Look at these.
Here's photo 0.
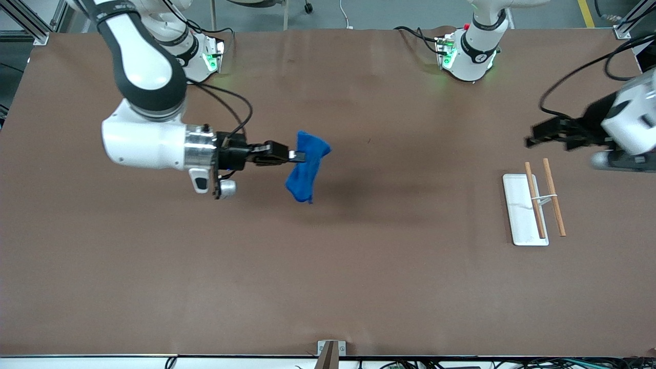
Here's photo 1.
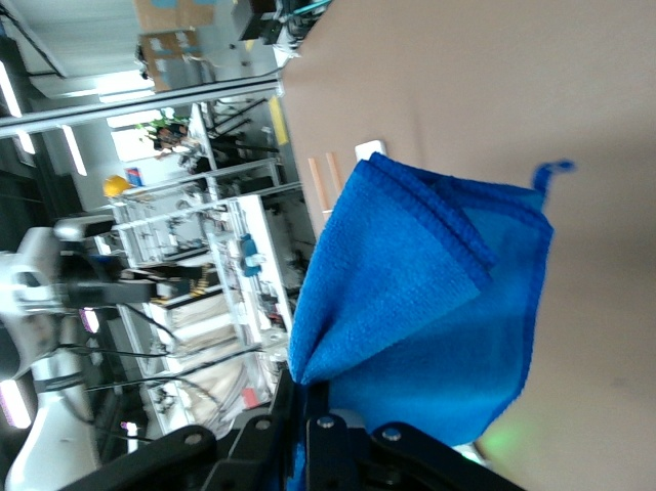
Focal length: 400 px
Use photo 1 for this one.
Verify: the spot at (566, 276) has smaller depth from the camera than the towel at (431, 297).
No.

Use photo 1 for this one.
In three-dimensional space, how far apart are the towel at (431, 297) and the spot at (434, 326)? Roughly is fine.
2 centimetres.

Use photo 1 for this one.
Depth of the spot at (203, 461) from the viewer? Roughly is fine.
11 centimetres.

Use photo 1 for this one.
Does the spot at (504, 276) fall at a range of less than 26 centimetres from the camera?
Yes.

